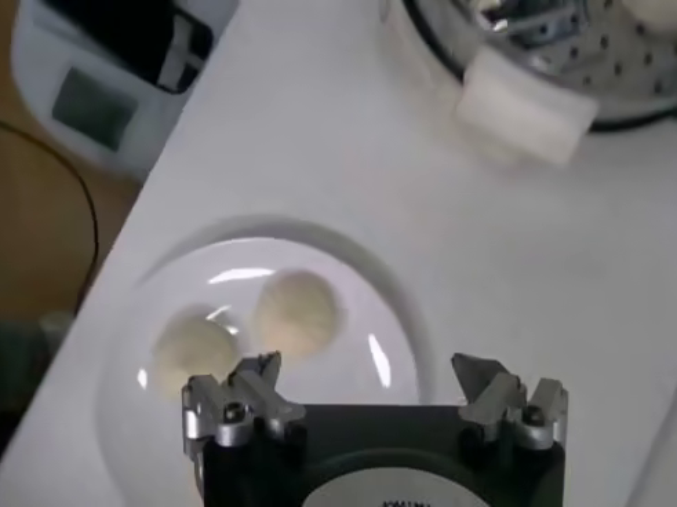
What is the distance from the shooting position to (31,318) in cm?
123.5

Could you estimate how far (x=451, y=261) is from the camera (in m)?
0.473

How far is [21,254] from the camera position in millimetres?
1240

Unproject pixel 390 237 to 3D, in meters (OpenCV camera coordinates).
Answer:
(0.055, -0.017, 0.473)

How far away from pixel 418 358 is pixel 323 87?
0.994 feet

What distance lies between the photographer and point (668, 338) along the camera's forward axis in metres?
0.471

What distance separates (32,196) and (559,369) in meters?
1.344

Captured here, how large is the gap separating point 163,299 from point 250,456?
34.3 centimetres

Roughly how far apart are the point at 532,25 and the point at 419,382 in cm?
33.8

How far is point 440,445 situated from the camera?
0.462 ft

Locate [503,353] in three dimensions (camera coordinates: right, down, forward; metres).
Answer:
(0.174, 0.105, 0.470)

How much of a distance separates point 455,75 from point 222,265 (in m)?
0.275

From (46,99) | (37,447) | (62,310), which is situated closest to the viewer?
(37,447)

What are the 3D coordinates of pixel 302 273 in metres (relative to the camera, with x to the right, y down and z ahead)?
(-0.036, 0.020, 0.453)

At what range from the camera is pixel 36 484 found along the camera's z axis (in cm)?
45.9

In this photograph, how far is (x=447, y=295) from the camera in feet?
1.547

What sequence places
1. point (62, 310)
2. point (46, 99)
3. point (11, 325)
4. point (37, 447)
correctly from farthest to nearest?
point (62, 310) > point (11, 325) > point (46, 99) > point (37, 447)

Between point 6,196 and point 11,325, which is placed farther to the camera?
point 6,196

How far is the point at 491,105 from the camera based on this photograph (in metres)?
0.280

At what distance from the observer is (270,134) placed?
0.477 m

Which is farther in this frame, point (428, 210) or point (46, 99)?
point (46, 99)

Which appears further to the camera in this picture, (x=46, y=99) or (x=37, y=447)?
(x=46, y=99)

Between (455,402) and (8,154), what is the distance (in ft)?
4.419
